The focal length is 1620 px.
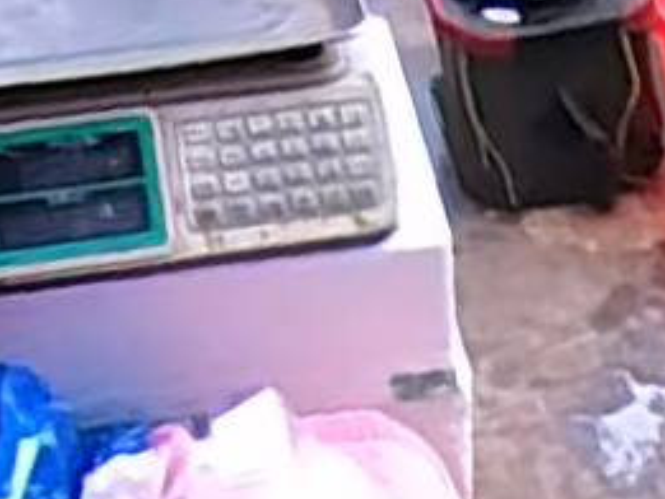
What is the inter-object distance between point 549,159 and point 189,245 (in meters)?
0.548

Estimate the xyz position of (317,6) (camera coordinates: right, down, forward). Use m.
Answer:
(-0.010, -0.164, 1.099)

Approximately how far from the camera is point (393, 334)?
103.0 centimetres

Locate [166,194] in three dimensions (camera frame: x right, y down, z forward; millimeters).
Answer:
(-98, -33, 981)

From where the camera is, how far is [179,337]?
1.016 metres

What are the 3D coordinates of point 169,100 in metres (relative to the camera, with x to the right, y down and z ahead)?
(-0.098, -0.090, 0.998)

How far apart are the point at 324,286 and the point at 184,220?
0.096 meters

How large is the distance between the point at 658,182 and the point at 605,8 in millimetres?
177

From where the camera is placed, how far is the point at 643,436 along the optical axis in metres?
1.228

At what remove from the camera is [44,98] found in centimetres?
99.2

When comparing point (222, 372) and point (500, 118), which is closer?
point (222, 372)

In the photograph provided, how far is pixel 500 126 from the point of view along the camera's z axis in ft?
4.696

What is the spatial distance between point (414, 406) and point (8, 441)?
301 millimetres

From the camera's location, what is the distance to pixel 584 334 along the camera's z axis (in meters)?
1.327

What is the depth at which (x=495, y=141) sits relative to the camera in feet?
4.698

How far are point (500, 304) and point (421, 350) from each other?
0.338 m

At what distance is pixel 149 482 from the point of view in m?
0.842

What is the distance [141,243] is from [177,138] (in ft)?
0.218

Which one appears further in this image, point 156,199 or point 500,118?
point 500,118

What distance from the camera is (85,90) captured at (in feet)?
3.261
